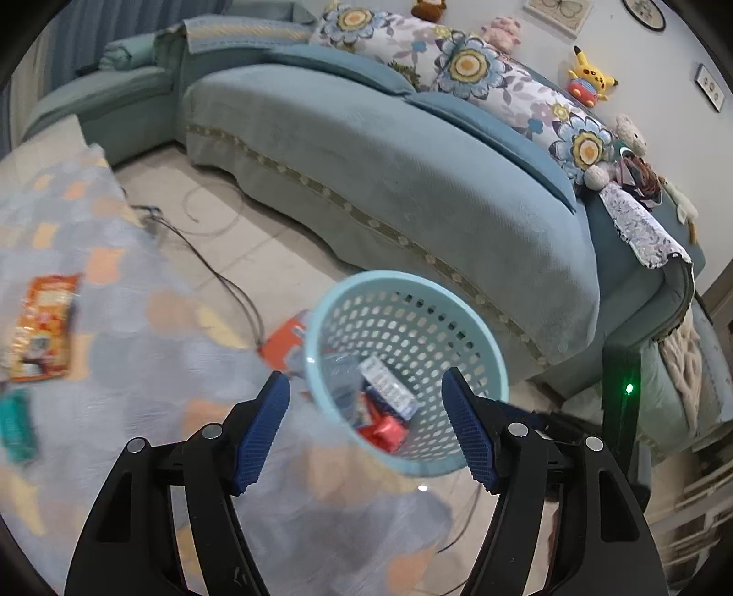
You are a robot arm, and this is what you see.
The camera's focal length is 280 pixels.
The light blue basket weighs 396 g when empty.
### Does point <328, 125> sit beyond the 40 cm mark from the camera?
yes

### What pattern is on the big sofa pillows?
Large flowers and leaves

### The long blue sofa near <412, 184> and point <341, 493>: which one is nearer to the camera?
point <341, 493>

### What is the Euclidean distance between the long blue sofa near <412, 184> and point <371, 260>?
25.0 cm

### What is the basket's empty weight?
396 g

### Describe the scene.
A two-fingered black gripper is in a living room, near a table with a patterned cloth and a round light blue basket holding a few items. Behind them, a blue-green sofa is lined with floral pillows and plush toys. Cables run across the pale tiled floor.

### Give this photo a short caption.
Gripper over a basket in a living room

